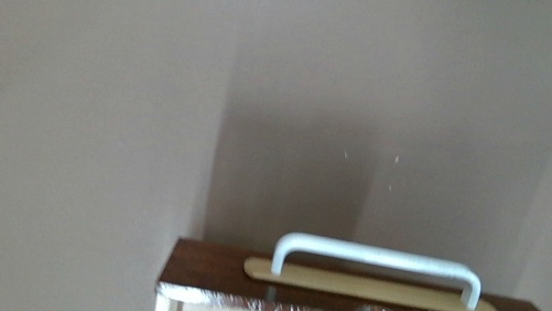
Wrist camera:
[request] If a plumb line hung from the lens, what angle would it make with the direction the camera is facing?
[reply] Roughly 16 deg
